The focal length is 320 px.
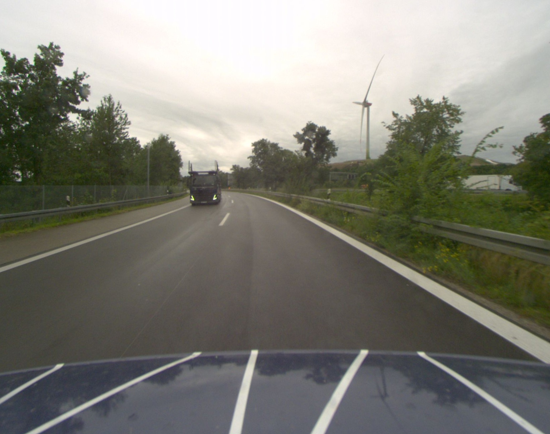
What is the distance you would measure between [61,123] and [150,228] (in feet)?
41.4

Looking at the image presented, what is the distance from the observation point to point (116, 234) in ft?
39.2

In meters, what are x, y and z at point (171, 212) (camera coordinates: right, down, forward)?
(-7.05, -0.34, 21.60)

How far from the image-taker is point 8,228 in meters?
12.9

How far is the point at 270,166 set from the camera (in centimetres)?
6285

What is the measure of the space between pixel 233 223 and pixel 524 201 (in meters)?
50.7

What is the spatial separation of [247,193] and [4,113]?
45.5 m

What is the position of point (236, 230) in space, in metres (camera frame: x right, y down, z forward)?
(-1.49, 0.47, 12.11)

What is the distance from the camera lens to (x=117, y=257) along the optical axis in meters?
8.10

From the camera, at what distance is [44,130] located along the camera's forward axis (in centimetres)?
1914

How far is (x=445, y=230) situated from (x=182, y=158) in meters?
74.3

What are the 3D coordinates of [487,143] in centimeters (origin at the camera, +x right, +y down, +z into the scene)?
(360, -127, 569)

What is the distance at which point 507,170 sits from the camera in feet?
155

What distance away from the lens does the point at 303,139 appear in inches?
1813

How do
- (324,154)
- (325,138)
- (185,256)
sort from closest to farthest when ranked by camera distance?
1. (185,256)
2. (325,138)
3. (324,154)

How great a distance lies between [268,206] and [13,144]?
17.0 metres

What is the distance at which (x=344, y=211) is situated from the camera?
12.8 metres

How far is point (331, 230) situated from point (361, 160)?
5715 centimetres

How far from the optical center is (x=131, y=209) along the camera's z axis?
80.3 ft

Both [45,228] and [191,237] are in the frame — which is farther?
[45,228]

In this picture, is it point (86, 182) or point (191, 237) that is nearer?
point (191, 237)

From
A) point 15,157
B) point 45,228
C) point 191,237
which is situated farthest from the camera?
point 15,157

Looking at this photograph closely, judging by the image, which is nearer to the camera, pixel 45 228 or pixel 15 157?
pixel 45 228
